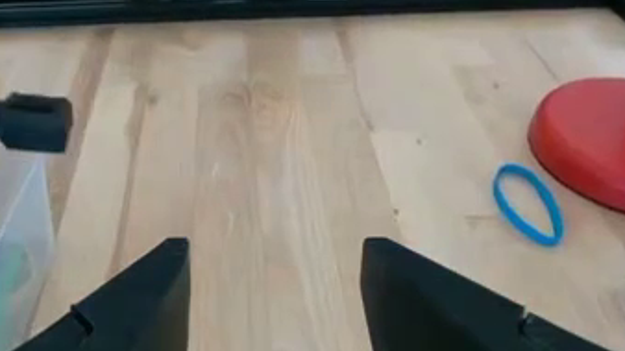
How far does the surface at (154, 76) sit from the surface at (416, 300)? Use centimeters.
=> 50.2 centimeters
Estimate the distance between the camera and the surface at (154, 76). Use centimeters.
=> 54.7 centimeters
Camera-to-surface at (85, 285) range? Use centimeters.
=> 35.9 centimeters
Compare the surface at (180, 255) with the surface at (217, 217): which one is closer to the camera?
=> the surface at (180, 255)
Estimate, in the real 3D scene, the distance from the surface at (479, 87) to the surface at (39, 274). Use centimeters.
=> 40.4 centimeters
From the camera's viewpoint, is the surface at (416, 300) closer in than the surface at (39, 274)?
=> yes
What is the distance between the surface at (85, 285) and the surface at (180, 255), measured point to point? Use centimeters.
=> 29.7 centimeters
